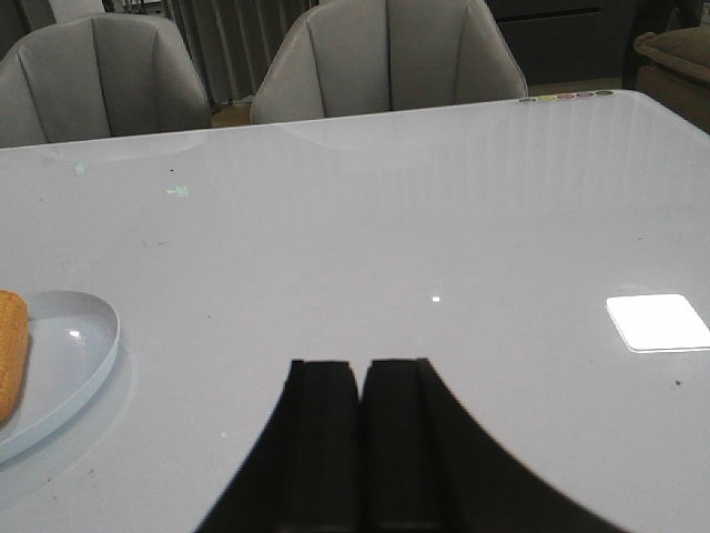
The spot at (74,157) sits 85.2 centimetres from the camera.
The Euclidean distance from the spot at (477,406) to the spot at (682,460) measures 10.6 centimetres.
The spot at (298,281) sits 47.3 centimetres from the camera.
